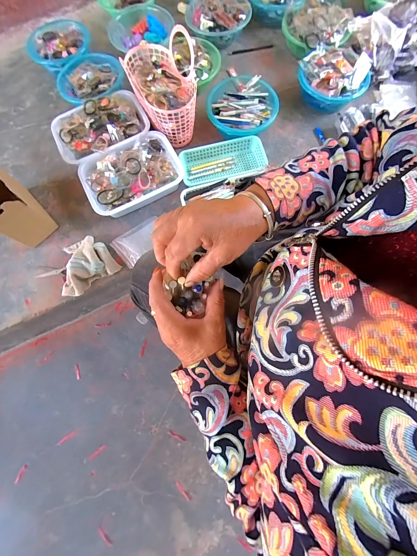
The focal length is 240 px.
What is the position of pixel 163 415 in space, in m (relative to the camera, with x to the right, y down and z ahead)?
(-0.145, 0.445, 0.766)

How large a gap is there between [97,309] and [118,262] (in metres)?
0.248

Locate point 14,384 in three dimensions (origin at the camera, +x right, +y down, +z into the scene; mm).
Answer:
(-656, 358, 801)

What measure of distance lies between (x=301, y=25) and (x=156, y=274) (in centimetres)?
113.9

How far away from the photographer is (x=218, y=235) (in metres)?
0.230

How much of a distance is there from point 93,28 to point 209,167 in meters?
0.854

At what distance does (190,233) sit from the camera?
22.9 cm

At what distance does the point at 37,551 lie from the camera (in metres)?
0.682

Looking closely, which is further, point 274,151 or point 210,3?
point 210,3

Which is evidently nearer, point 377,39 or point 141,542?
point 141,542

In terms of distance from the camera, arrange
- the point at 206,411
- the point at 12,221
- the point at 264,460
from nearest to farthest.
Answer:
the point at 264,460 < the point at 206,411 < the point at 12,221

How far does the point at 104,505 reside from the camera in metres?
0.703

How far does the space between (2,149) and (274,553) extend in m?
1.234

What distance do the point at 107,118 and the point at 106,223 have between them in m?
0.328

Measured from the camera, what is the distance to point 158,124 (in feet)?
2.407

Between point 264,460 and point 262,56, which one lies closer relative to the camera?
point 264,460

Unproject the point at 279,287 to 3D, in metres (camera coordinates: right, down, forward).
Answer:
(0.076, 0.010, 0.252)

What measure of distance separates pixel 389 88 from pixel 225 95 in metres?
0.609

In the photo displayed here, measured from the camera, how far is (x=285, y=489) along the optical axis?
171 mm

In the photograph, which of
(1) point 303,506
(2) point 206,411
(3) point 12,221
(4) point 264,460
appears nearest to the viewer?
(1) point 303,506

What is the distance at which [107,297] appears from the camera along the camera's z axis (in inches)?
32.19

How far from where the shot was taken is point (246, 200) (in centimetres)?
24.8

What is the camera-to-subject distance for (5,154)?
843 millimetres
